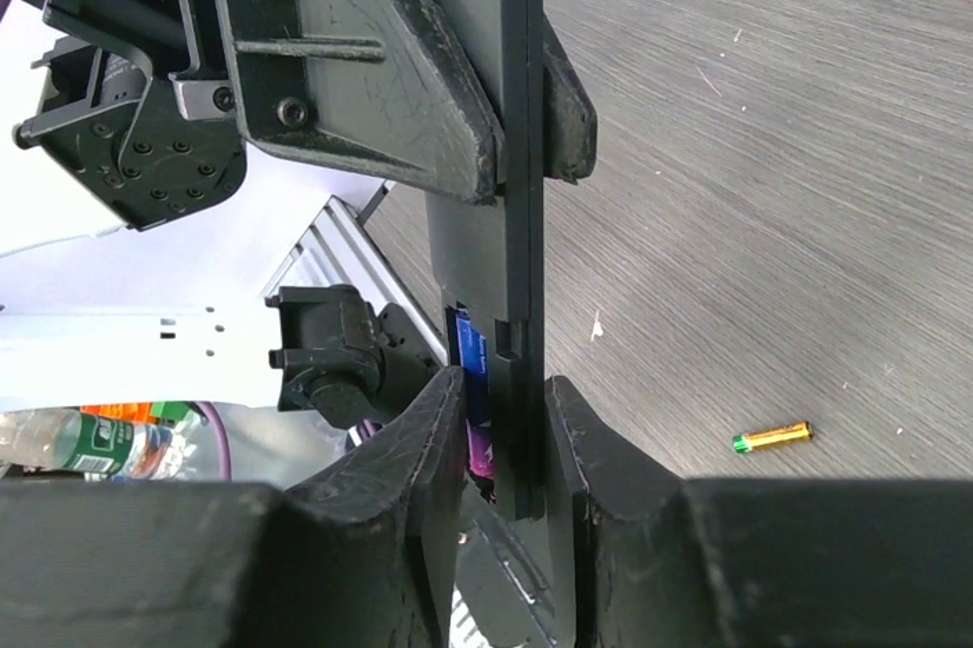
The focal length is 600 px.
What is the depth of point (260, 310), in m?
0.40
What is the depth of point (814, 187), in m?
0.38
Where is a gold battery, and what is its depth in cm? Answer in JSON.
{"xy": [773, 435], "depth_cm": 33.7}
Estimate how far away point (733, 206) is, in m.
0.40
